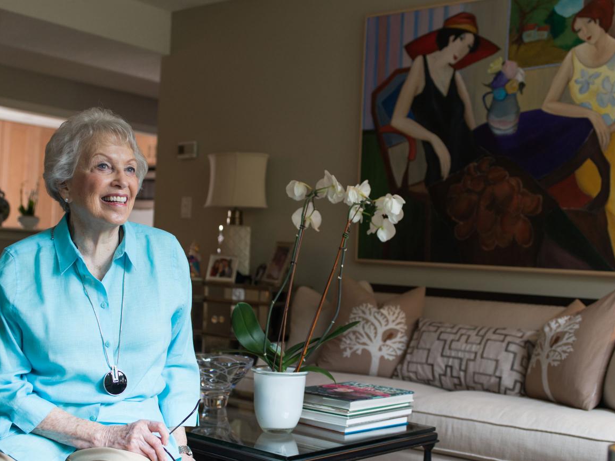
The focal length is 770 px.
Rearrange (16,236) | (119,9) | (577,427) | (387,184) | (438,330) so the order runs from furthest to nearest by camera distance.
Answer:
(16,236)
(119,9)
(387,184)
(438,330)
(577,427)

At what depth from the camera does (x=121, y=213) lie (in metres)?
1.75

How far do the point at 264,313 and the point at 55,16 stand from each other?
2.24m

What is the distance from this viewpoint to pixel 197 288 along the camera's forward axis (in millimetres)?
4638

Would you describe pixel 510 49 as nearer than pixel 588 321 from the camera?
No

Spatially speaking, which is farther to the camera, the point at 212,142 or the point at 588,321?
the point at 212,142

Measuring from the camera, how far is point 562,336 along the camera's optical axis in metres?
3.02

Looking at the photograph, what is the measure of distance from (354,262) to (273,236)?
0.64 meters

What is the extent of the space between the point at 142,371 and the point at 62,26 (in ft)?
11.8

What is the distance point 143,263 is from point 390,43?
280 centimetres

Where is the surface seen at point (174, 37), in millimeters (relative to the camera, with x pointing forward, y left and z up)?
(5354, 925, 1345)

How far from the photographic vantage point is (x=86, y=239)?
1772 millimetres

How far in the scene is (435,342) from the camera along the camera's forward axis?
3.39 meters

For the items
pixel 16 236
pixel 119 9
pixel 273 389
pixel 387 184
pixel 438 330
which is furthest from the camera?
pixel 16 236

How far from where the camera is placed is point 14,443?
1572mm

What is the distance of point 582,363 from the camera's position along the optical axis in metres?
2.90

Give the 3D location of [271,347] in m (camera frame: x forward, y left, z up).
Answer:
(2.25, 0.10, -0.34)

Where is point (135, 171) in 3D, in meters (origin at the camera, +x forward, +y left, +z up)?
(1.83, 0.41, 0.14)

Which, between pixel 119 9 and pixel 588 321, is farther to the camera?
pixel 119 9

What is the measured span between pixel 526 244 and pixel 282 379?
1877 millimetres

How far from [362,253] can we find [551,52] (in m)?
1.42

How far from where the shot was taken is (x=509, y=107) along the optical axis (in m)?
3.76

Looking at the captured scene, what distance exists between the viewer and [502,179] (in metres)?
3.76
